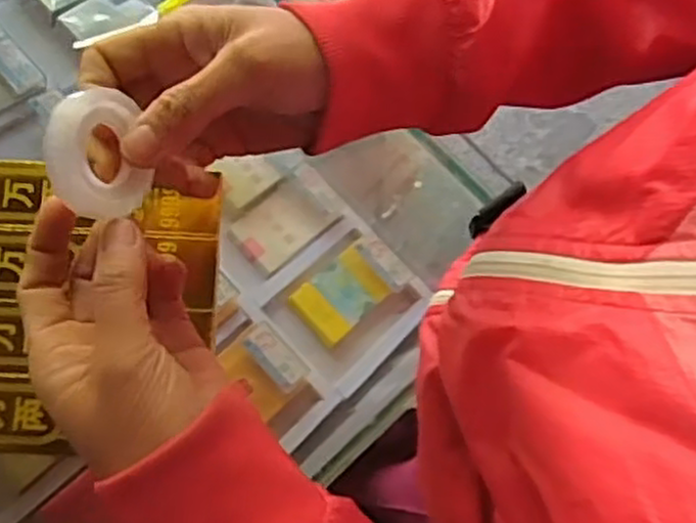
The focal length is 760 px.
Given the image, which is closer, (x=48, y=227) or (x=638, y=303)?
(x=638, y=303)

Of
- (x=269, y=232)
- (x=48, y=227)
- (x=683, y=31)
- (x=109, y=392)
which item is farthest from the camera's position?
(x=269, y=232)

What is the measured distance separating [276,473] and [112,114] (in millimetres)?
150

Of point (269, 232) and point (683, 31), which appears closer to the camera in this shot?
point (683, 31)

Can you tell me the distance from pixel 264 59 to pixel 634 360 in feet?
0.528

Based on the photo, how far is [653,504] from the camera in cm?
22.3

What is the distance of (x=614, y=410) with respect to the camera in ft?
0.806

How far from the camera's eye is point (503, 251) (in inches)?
12.67

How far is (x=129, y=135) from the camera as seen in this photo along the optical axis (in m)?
0.288

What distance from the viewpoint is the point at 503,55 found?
32.2 cm

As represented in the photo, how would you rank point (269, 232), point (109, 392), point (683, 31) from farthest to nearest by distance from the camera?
point (269, 232) → point (683, 31) → point (109, 392)

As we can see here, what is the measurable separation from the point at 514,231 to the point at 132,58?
0.173 metres

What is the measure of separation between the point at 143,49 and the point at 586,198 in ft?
0.605

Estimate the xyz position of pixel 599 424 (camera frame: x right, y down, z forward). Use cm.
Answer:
(7.2, 4.7, 24.8)

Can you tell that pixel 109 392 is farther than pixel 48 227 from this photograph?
No

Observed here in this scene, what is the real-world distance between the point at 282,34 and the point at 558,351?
0.154m

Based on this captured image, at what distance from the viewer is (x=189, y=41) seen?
303 mm

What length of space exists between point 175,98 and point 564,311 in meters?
0.160

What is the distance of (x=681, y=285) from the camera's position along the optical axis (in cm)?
25.3

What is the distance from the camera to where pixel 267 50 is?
0.944ft

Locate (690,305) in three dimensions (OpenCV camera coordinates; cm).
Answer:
(9.7, 1.2, 24.7)

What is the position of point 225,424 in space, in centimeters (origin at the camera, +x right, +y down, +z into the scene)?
(-4.6, 5.9, 27.5)

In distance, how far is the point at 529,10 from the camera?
12.56 inches
